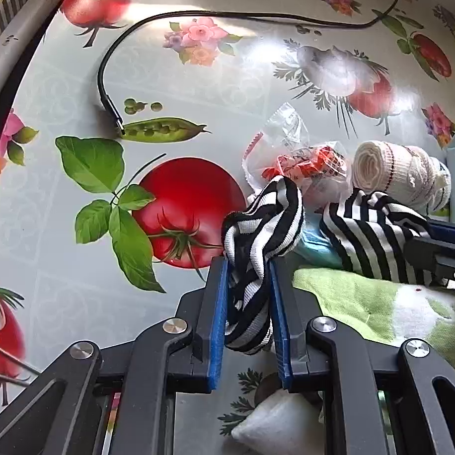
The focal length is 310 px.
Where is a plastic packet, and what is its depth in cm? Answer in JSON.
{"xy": [281, 148], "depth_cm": 18.3}
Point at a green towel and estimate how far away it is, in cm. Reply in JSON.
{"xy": [386, 311], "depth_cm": 13.6}
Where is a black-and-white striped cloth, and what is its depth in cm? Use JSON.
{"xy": [262, 233], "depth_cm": 11.8}
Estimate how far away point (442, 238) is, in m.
0.148
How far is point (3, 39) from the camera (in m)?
0.182
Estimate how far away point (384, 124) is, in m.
0.241
